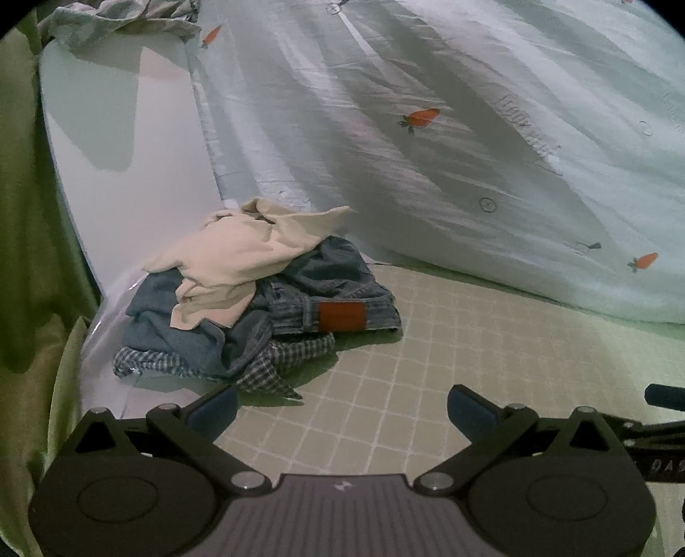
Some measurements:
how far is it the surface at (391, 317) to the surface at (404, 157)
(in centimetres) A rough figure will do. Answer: 28 cm
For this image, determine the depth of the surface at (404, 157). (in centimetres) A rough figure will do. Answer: 50 cm
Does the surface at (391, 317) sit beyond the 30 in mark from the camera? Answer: no
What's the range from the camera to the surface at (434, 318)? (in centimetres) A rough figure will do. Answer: 50 cm
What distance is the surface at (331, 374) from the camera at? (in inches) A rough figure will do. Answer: 16 in
